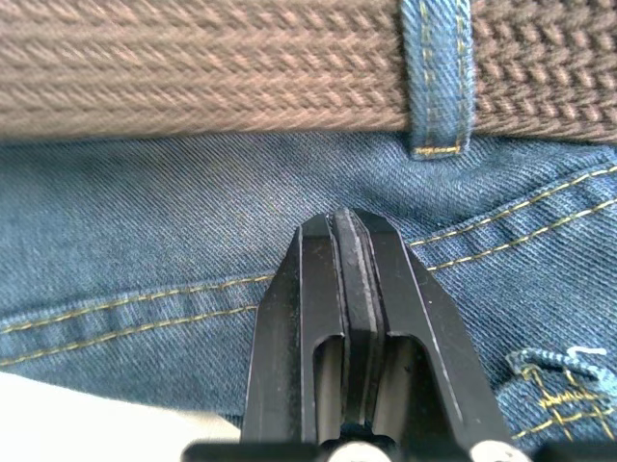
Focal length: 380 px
Point <575, 383> is at a depth of 8 cm.
Measured from the camera, point <16, 291> is 9 cm away.
The distance between the lens and point <261, 155> is 10 cm.
Point <528, 414> has a depth from the camera of 8 cm.
In camera coordinates, point <561, 216> has a depth of 9 cm.
Point <372, 26> appears at a camera distance of 8 cm.
